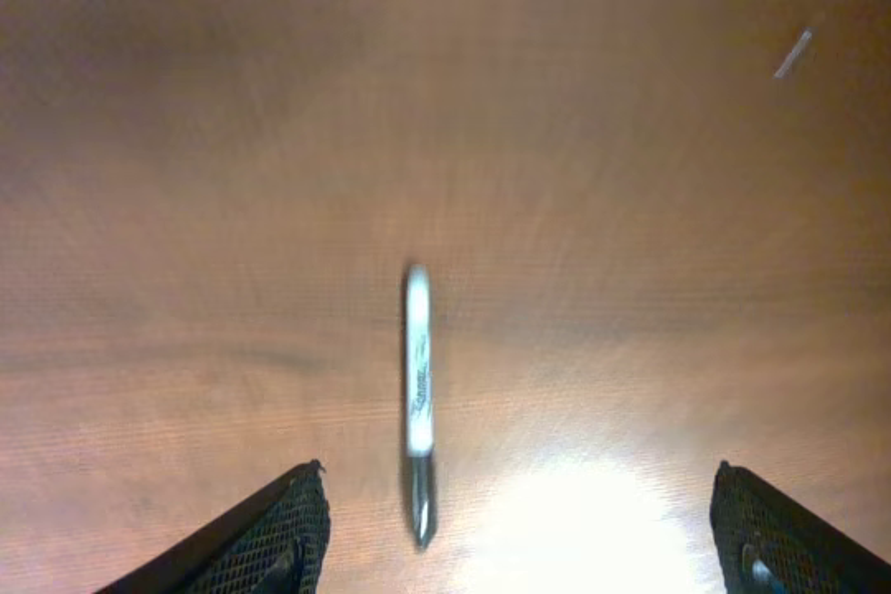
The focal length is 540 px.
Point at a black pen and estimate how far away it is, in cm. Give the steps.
Pixel: (419, 373)
Opposite edges: (414, 266), (423, 548)
Size in pixels = √((423 - 414)² + (548 - 266)²) = 282 px
Real size ≈ 14.0 cm
Distance from the camera = focal length · real size / size in pixels = 540 · 14.0 / 282 = 26.8 cm
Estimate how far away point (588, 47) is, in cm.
29.2
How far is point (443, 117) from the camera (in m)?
0.274
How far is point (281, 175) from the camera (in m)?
0.256
